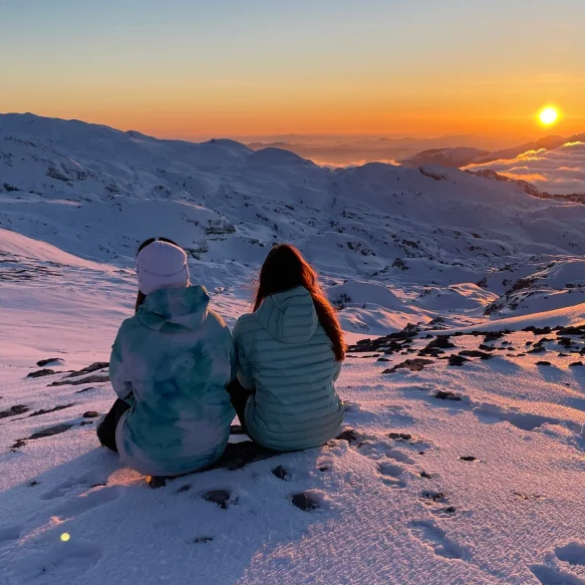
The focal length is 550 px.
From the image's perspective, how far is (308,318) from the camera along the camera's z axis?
333 centimetres

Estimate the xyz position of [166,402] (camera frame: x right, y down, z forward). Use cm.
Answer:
(-73, 64, 318)

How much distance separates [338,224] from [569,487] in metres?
70.3

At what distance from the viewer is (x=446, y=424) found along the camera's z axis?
4516 mm

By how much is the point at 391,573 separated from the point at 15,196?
194 ft

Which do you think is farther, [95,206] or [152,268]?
[95,206]

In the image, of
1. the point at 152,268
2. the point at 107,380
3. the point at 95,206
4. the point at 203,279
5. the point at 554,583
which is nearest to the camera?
the point at 554,583

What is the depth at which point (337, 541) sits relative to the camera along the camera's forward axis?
8.87 feet

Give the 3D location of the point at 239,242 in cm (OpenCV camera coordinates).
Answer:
(-456, -431, 4706)

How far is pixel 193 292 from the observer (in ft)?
10.2

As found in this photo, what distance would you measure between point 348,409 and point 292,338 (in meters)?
1.62

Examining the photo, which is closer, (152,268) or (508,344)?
(152,268)

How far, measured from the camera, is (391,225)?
78772mm

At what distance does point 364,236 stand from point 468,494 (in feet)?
211

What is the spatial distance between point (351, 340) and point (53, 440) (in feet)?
37.2

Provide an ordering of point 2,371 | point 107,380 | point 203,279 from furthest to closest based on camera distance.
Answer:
point 203,279
point 2,371
point 107,380

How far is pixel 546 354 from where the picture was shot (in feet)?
24.0

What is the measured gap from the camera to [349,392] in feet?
18.3

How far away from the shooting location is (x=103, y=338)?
1186cm

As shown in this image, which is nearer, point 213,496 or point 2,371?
point 213,496

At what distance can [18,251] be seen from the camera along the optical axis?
74.3 ft

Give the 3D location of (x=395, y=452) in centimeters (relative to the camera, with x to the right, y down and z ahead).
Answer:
(70, 108, 372)

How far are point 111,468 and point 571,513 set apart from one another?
2.85 metres
